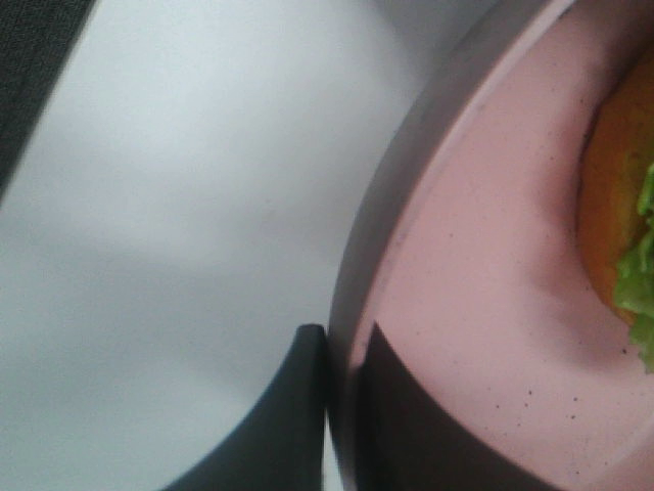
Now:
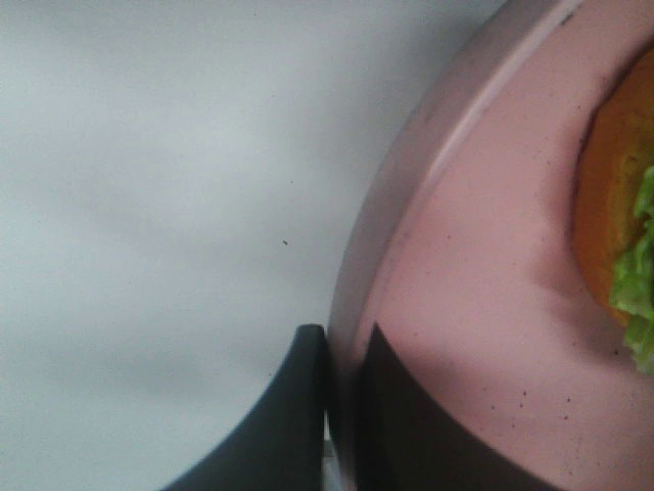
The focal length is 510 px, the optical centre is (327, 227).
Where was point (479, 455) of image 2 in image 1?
on the gripper
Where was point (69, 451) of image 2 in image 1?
hidden
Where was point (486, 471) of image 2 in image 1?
on the gripper
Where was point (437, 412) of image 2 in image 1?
on the gripper
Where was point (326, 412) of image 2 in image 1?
on the gripper
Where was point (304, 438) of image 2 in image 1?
on the gripper
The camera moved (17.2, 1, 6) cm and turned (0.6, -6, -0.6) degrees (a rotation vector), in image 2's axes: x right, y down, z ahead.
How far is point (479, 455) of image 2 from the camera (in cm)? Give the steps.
Same point in image 1: it moves with the camera, so can't triangulate
Depth by eye: about 6.8 cm
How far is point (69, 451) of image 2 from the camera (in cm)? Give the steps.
Same point in image 1: hidden, so can't triangulate
Depth by eye: about 23.5 cm
